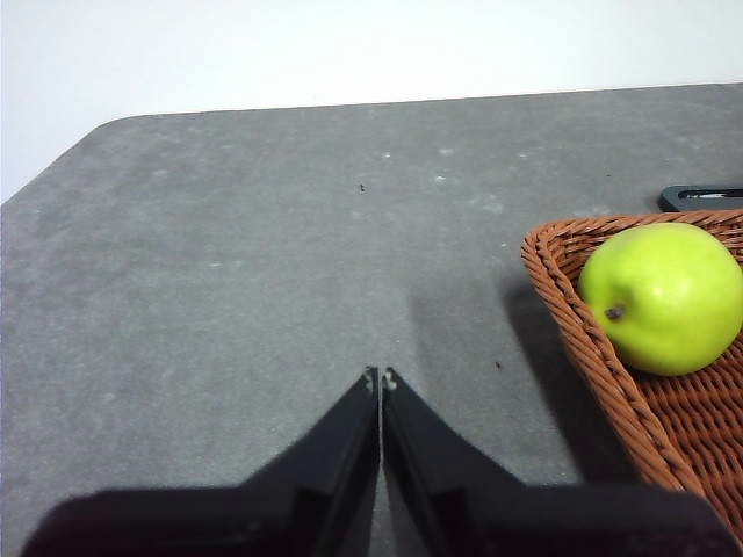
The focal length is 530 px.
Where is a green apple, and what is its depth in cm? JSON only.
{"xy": [662, 284], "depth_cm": 22.9}
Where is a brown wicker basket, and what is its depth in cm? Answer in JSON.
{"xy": [677, 426], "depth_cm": 24.0}
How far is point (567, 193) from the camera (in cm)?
47.6
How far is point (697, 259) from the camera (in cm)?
23.4
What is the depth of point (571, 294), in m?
0.239
